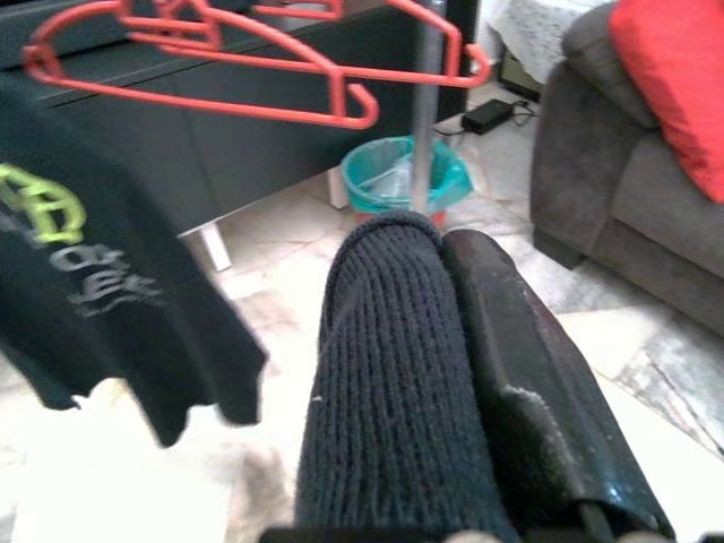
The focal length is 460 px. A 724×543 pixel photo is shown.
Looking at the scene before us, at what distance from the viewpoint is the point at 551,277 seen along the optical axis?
42.35 inches

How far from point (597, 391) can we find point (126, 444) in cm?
96.3

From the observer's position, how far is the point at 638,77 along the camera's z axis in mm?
694

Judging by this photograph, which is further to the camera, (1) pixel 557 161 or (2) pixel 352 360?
(1) pixel 557 161

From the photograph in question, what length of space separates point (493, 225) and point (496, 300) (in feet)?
3.911

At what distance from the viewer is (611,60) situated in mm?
752

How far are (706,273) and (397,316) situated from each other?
95.0 cm

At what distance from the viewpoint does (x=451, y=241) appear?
89 mm

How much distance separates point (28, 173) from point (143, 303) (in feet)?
0.560

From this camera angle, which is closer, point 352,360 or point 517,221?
point 352,360

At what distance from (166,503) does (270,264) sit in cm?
56.0

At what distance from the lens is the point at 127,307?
1.515 ft

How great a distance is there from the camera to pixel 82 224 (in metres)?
0.367

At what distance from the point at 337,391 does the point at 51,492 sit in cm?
98.4

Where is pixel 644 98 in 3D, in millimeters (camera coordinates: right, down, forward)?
(455, -266, 740)

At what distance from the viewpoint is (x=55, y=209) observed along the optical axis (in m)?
0.353

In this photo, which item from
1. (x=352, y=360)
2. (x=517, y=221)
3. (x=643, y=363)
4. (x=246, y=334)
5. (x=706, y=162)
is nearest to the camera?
(x=352, y=360)

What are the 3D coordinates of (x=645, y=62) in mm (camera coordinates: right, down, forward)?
(415, -295, 672)

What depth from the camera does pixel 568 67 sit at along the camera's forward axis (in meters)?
0.844

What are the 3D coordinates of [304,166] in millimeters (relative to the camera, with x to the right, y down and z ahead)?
(-129, -217, 1026)

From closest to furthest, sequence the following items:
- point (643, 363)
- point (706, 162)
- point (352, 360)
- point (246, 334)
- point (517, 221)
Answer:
point (352, 360) → point (246, 334) → point (706, 162) → point (643, 363) → point (517, 221)

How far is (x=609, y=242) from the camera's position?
94.0cm
